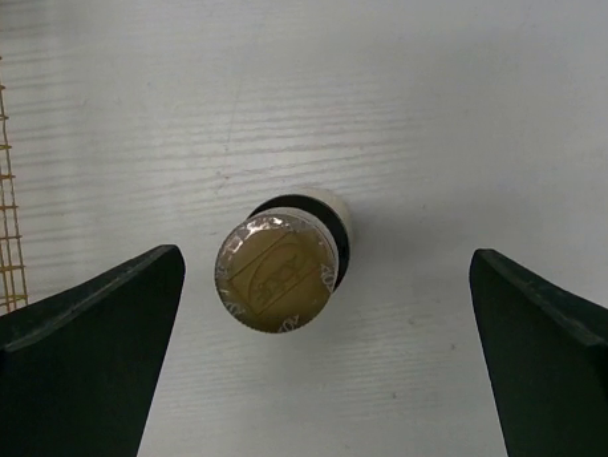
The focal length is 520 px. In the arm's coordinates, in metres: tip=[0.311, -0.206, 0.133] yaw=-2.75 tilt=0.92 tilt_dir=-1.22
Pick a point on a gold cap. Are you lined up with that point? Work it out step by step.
Gold cap: pixel (275, 273)
Spot straight below the gripper: (325, 258)
Offset right in the picture: about -0.012 m
Offset up in the picture: about 0.001 m
Picture right, in the arm's axes = (cos(yaw), sin(yaw)) = (cos(-2.75), sin(-2.75)) = (-0.924, -0.382)
Picture up, in the arm's axes = (-sin(yaw), cos(yaw)) = (0.382, -0.924)
Move = offset right * picture right + offset up * picture up = -0.012 * (-0.924, -0.382) + 0.001 * (0.382, -0.924) = (0.011, 0.004) m
Target = tip + move = (0.311, -0.206) + (0.011, 0.004) = (0.322, -0.202) m
Length of the move = sqrt(0.011^2 + 0.004^2) = 0.012 m
Lined up (within 0.02 m)? 0.012 < 0.02, so yes
